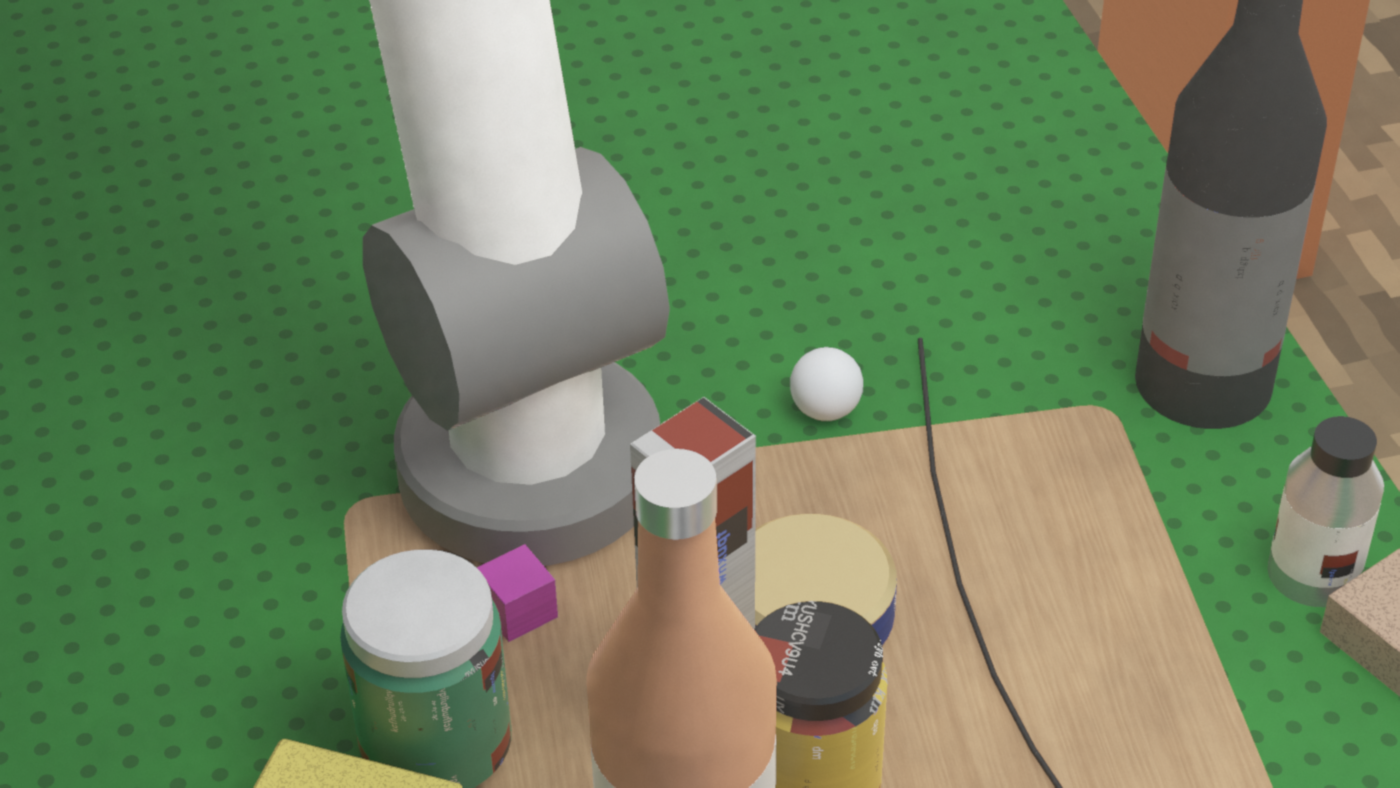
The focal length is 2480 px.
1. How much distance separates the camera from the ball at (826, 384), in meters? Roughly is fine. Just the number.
1.3
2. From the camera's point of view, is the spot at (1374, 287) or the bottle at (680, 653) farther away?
spot at (1374, 287)
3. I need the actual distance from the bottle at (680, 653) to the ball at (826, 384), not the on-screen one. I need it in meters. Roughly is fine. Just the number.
0.4
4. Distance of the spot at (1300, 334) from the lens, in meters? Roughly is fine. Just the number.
2.6
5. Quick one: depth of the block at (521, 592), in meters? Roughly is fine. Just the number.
1.2
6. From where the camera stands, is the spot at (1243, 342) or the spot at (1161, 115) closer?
spot at (1243, 342)
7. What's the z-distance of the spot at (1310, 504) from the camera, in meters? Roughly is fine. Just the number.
1.2
